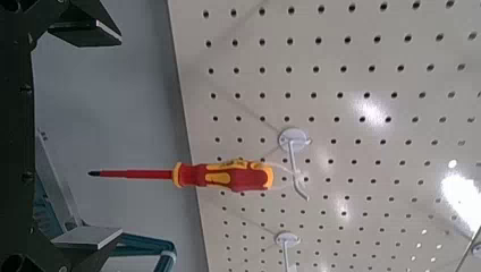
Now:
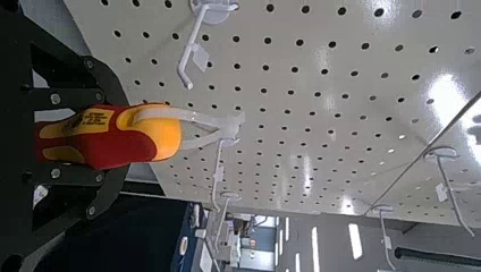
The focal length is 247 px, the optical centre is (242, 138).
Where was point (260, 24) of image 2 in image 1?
[326, 151]
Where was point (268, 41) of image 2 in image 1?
[331, 161]
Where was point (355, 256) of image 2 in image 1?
out of view
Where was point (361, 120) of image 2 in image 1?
[407, 218]
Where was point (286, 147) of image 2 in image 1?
[342, 246]
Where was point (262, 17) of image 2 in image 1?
[328, 147]
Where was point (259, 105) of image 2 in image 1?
[320, 209]
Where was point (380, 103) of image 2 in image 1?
[421, 204]
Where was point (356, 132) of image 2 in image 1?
[404, 229]
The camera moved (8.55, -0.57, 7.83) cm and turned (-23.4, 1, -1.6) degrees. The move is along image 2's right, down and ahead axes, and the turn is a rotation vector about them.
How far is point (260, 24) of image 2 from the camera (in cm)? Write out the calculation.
Match in image 1: (326, 151)
Lens distortion: small
Corrected for the turn = (326, 151) rotated by (23.4, -1, 1.6) degrees = (327, 49)
Disparity in x = 327 − 260 = 67 px
Pixels from centre = 327 − 242 = 85 px
Depth = (focal length × move right − pixels from centre × move ahead) ÷ disparity = (247 × 8.55 − 85 × 7.83) ÷ 67 = (2111.85 − 665.55) ÷ 67 = 1446.3 ÷ 67 = 21.6 cm
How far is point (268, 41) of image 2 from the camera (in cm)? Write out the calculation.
Match in image 1: (331, 161)
Lens distortion: small
Corrected for the turn = (331, 161) rotated by (23.4, -1, 1.6) degrees = (331, 60)
Disparity in x = 331 − 268 = 63 px
Pixels from centre = 331 − 242 = 89 px
Depth = (focal length × move right − pixels from centre × move ahead) ÷ disparity = (247 × 8.55 − 89 × 7.83) ÷ 63 = (2111.85 − 696.87) ÷ 63 = 1414.98 ÷ 63 = 22.5 cm
